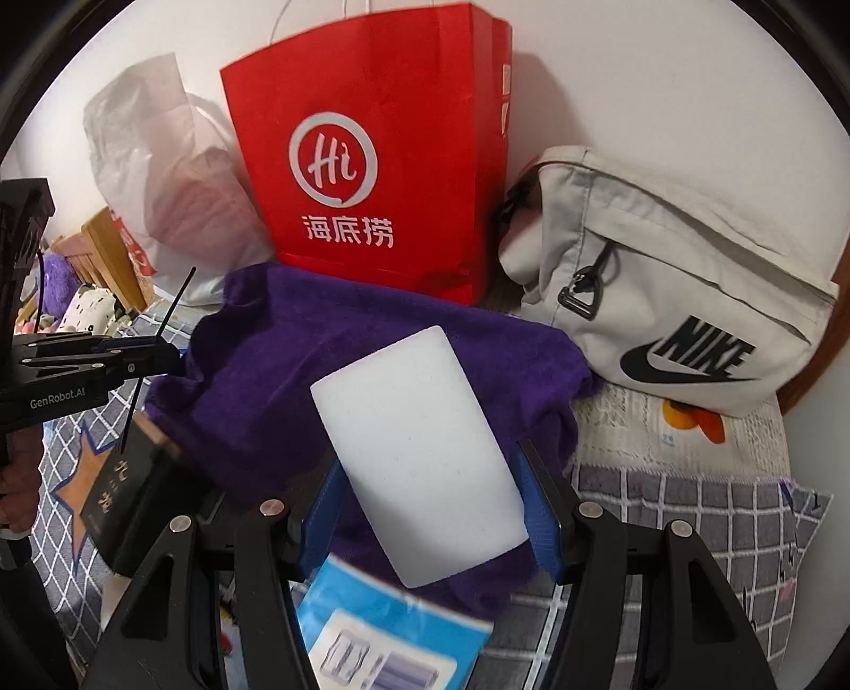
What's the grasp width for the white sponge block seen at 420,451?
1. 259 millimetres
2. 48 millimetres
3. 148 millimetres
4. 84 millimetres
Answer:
2
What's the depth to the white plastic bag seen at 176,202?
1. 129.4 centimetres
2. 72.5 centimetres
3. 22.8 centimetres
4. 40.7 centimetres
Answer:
3
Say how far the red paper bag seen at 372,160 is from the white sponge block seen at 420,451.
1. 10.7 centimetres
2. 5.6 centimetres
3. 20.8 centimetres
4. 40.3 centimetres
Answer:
3
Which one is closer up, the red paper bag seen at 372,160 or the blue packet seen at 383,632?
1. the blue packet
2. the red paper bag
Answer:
1
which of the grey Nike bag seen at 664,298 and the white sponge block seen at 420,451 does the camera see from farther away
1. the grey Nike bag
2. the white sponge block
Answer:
1
